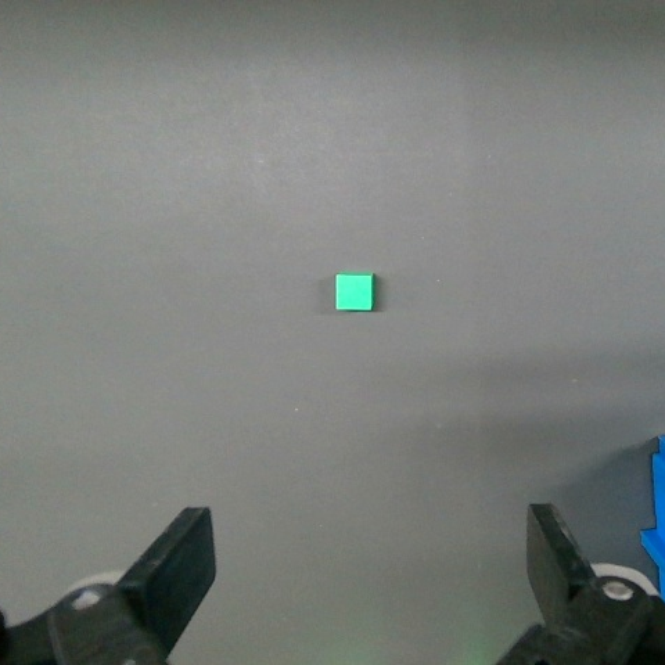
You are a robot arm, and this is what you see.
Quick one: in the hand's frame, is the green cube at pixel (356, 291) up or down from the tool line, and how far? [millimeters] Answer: 76 millimeters up
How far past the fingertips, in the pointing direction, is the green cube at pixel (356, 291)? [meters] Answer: 0.391 meters
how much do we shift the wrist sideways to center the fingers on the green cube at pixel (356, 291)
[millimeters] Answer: 41 millimeters to the left
